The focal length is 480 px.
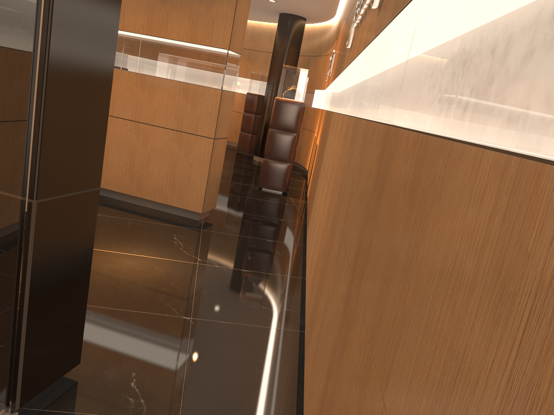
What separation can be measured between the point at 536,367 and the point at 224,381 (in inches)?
88.4

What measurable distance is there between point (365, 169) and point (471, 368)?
1.28 metres

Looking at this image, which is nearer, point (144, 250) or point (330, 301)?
point (330, 301)

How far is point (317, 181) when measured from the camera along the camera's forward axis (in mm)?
5203

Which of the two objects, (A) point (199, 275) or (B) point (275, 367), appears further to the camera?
(A) point (199, 275)

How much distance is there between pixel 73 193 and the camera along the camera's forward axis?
196 cm

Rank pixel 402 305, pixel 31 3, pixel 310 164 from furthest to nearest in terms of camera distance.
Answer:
1. pixel 310 164
2. pixel 31 3
3. pixel 402 305

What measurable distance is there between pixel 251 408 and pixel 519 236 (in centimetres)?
206

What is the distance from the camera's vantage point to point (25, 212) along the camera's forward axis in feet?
5.75

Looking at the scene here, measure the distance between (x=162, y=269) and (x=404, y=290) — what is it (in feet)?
10.1

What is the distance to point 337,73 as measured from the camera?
18.5 ft

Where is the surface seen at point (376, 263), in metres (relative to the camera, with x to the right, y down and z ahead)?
(0.26, 0.15, 1.26)

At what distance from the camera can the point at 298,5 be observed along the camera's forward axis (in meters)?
9.36

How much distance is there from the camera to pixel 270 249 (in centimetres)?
482

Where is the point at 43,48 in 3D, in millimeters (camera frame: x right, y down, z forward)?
(-795, -543, 1634)

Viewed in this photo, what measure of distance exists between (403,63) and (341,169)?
50.9 inches

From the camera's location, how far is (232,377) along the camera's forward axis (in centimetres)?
254

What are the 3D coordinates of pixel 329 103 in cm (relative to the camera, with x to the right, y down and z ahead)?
(70, -138, 635)

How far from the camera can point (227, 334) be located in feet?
9.79

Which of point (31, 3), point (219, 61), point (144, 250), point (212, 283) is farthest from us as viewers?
point (219, 61)

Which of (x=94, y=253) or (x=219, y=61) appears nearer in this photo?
(x=94, y=253)

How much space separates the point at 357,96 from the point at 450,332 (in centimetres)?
225

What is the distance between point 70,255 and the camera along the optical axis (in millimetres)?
2035
